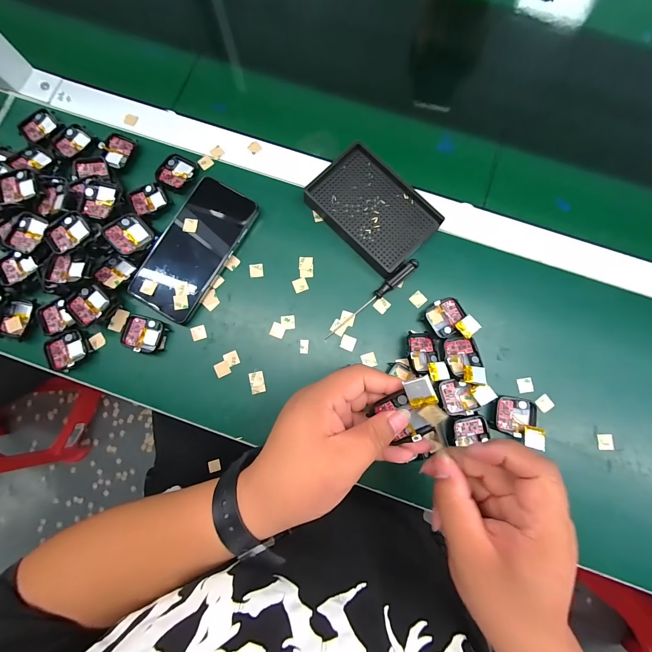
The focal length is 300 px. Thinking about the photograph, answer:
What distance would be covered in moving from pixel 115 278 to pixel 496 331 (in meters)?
0.432

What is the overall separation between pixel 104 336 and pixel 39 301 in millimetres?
80

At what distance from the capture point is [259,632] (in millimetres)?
176

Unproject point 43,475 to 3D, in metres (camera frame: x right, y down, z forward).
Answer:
(-0.935, 0.496, 0.994)

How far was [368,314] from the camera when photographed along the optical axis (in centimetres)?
34.1

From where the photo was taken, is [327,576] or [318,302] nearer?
[327,576]

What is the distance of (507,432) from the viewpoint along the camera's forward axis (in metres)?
0.311

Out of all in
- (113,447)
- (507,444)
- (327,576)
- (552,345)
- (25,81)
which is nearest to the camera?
(507,444)

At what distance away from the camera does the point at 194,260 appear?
343 mm

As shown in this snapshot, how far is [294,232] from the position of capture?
0.355m

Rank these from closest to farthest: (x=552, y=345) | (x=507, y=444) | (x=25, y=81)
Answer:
(x=507, y=444) < (x=552, y=345) < (x=25, y=81)

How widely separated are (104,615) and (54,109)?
53.8cm

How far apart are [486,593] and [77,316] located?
42.4cm

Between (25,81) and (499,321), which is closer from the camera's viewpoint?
(499,321)

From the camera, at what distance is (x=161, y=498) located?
298 millimetres

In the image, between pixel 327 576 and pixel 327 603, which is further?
pixel 327 576

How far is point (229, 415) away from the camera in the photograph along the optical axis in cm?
32.8

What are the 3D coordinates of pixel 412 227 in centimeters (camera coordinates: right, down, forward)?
(9.7, -11.2, 34.0)

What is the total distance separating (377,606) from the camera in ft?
0.710

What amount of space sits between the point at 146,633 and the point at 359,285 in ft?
1.047

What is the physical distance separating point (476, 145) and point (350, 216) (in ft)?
0.615

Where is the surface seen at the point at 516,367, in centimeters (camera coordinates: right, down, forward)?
(21.2, 4.6, 33.5)

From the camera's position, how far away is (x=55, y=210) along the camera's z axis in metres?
0.314
